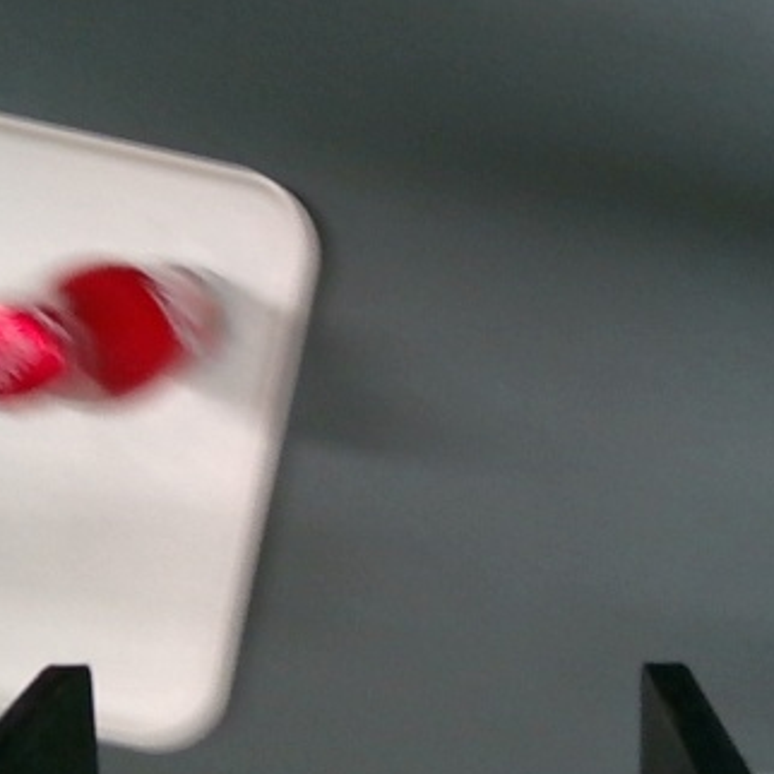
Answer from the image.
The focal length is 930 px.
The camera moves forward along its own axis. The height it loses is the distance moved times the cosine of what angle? 7°.
